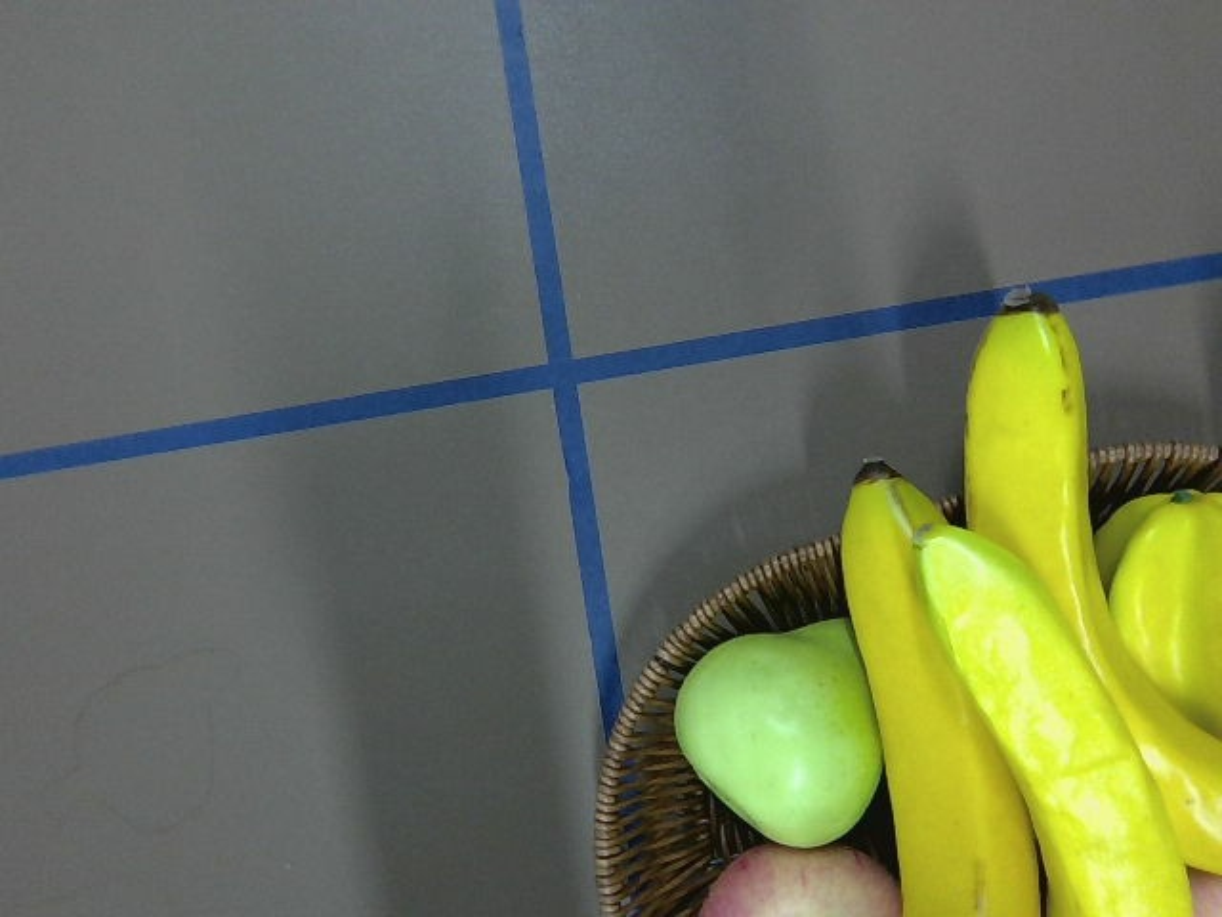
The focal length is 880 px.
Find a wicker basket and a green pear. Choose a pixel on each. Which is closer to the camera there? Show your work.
Wicker basket: at (663, 835), depth ≈ 33.3 cm
Green pear: at (774, 711), depth ≈ 28.0 cm
Compare the depths: 28.0 < 33.3
Closer: green pear
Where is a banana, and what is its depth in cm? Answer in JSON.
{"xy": [965, 841], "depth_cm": 25.9}
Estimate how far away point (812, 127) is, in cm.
35.3
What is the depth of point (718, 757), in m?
0.285
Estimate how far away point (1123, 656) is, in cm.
28.0
